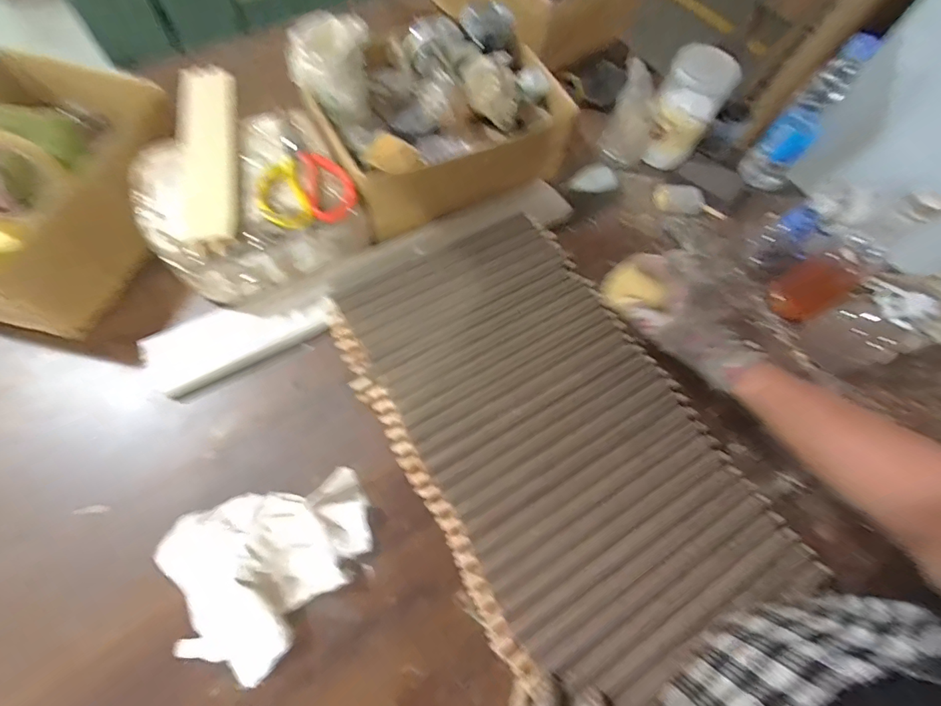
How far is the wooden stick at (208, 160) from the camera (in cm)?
51.6
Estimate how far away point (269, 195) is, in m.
0.498
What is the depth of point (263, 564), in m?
0.391
